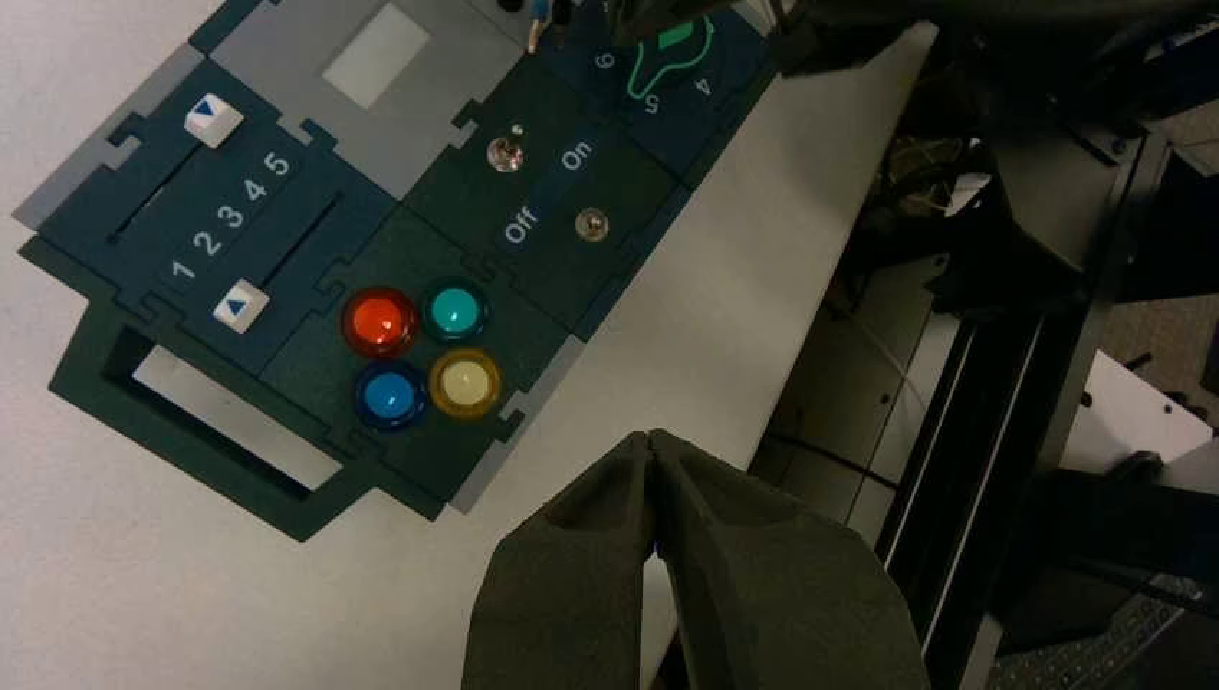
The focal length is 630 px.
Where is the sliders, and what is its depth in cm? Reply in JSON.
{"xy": [210, 121], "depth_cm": 25.4}
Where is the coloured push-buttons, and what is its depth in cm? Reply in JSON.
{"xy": [462, 380], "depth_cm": 28.4}
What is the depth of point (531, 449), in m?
0.387
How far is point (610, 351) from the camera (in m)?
0.403
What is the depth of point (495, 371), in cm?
29.3
